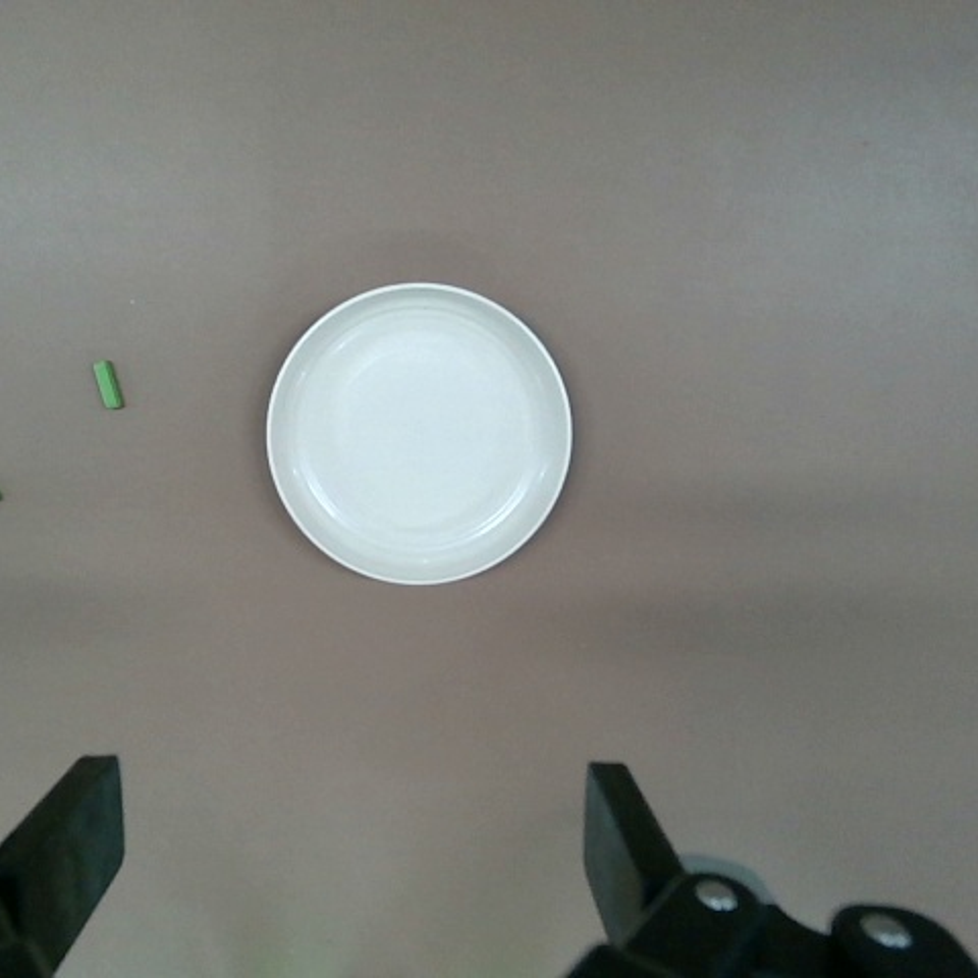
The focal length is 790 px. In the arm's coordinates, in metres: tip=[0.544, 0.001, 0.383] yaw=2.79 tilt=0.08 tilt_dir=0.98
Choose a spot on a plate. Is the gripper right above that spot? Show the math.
Plate: at (418, 412)
Spot straight below the gripper: (402, 470)
Offset right in the image ≈ 0.012 m
Offset up in the image ≈ 0.040 m
Image right, in the arm's axes = (cos(yaw), sin(yaw)) = (cos(2.79), sin(2.79)) = (-0.939, 0.344)
Image up, in the arm's axes = (-sin(yaw), cos(yaw)) = (-0.344, -0.939)
Move = offset right · image right + offset up · image up = 0.012 · (-0.939, 0.344) + 0.040 · (-0.344, -0.939) = (-0.025, -0.033) m
New position = tip + move = (0.544, 0.001) + (-0.025, -0.033) = (0.519, -0.032) m
Length of the move = √((-0.025)² + (-0.033)²) = 0.041 m
Lined up (within 0.02 m)? 0.041 ≥ 0.02, so no
